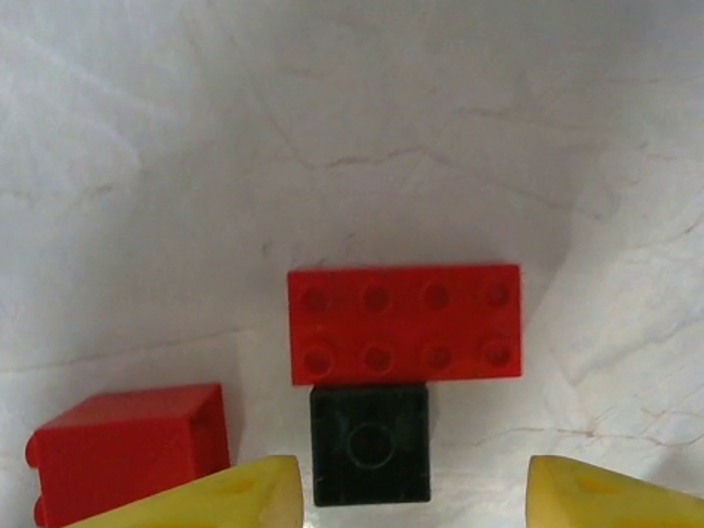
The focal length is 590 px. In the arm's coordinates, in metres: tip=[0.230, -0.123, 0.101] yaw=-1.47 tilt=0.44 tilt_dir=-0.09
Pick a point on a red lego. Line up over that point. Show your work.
Red lego: at (125, 446)
Going straight down, the gripper lands at: (390, 392)
Offset right in the image ≈ -0.066 m
Offset up in the image ≈ -0.010 m
Image right, in the arm's axes = (cos(yaw), sin(yaw)) = (cos(-1.47), sin(-1.47)) = (0.101, -0.995)
Image up, in the arm's axes = (-sin(yaw), cos(yaw)) = (0.995, 0.101)
Move = offset right · image right + offset up · image up = -0.066 · (0.101, -0.995) + (-0.010) · (0.995, 0.101) = (-0.017, 0.065) m
Goal = tip + move = (0.230, -0.123) + (-0.017, 0.065) = (0.213, -0.058) m
Distance to move = √((-0.017)² + 0.065²) = 0.067 m
Lined up before the move (within 0.02 m)? 0.067 ≥ 0.02, so no
